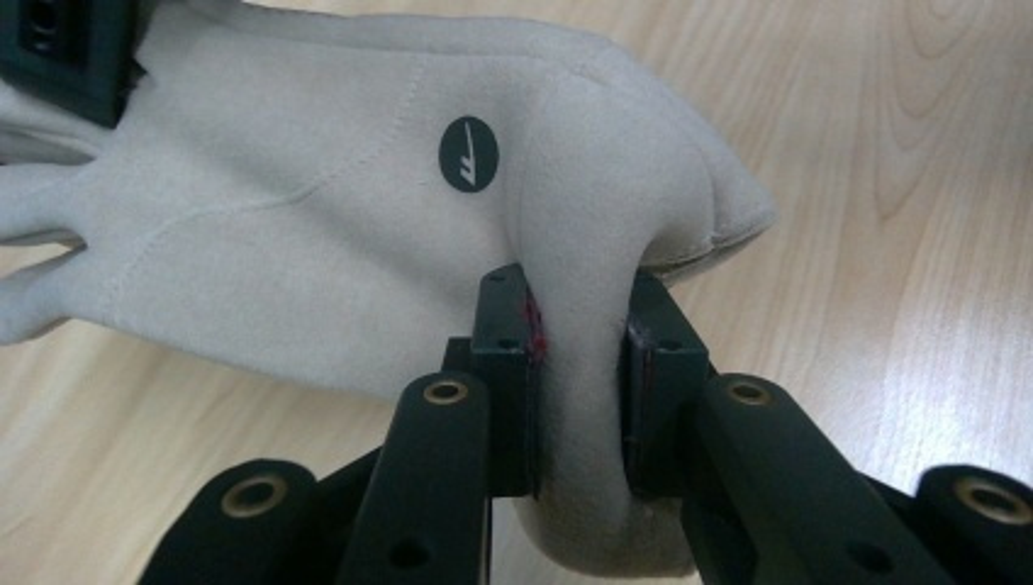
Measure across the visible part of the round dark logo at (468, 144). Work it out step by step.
Physical size ≈ 1.6 cm
Edges: (468, 118), (468, 191)
Size in pixels = 191 - 118 = 73 px
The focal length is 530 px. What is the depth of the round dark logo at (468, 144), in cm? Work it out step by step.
Depth = focal length × physical size / size in pixels = 530 × 1.6 / 73 = 11.6 cm
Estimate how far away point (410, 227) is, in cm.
12.6
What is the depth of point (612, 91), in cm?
9.6
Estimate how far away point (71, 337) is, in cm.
27.2
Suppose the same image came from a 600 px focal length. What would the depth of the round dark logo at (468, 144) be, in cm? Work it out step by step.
Depth = focal length × physical size / size in pixels = 600 × 1.6 / 73 = 13.2 cm
